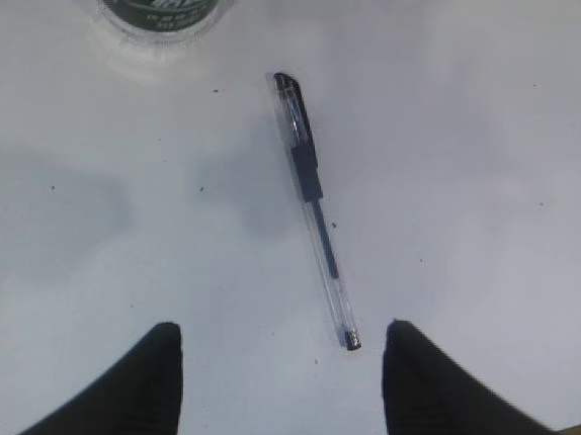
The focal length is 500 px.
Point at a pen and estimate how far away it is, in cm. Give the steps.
Position in the image: (298, 125)
Endpoints: (283, 74), (348, 349)
Span in pixels = √((348 − 283)² + (349 − 74)²) = 283 px
Physical span ≈ 15.1 cm
Depth = focal length × physical span / span in pixels = 500 × 15.1 / 283 = 26.7 cm
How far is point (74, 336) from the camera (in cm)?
24.0
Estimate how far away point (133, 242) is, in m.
0.248
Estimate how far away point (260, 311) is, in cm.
26.2
